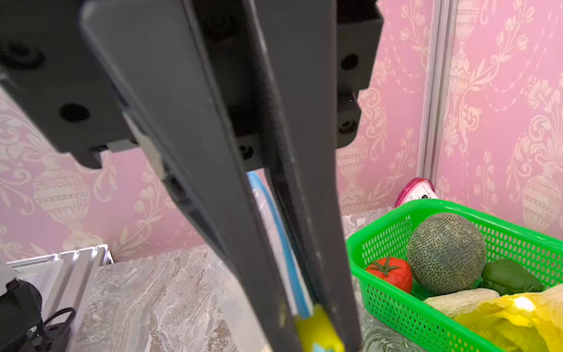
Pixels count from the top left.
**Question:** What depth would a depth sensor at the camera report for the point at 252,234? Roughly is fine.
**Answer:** 7 centimetres.

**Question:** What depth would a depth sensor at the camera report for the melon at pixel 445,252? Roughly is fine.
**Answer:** 46 centimetres.

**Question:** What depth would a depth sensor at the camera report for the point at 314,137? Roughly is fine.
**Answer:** 8 centimetres.

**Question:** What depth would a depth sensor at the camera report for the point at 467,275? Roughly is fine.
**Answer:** 46 centimetres.

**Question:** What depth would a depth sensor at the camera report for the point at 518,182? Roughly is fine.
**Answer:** 60 centimetres.

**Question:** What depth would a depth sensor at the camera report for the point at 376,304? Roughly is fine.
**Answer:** 47 centimetres.

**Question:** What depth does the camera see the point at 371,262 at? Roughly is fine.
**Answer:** 55 centimetres.

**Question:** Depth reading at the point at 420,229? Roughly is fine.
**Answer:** 51 centimetres.

